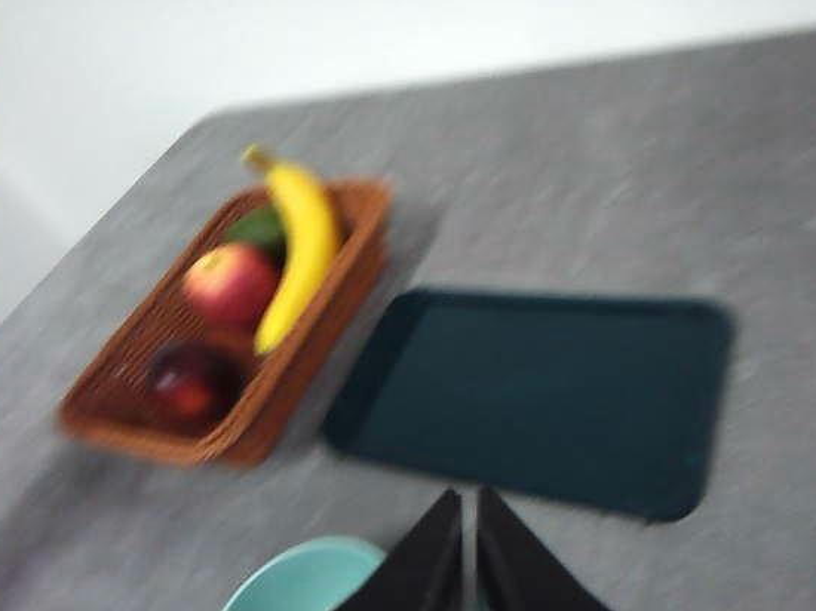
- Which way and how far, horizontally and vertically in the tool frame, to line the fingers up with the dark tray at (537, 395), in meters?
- Right by 0.048 meters; down by 0.117 meters.
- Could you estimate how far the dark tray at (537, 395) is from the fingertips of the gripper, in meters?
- 0.325 meters.
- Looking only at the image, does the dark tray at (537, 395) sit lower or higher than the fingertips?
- Higher.
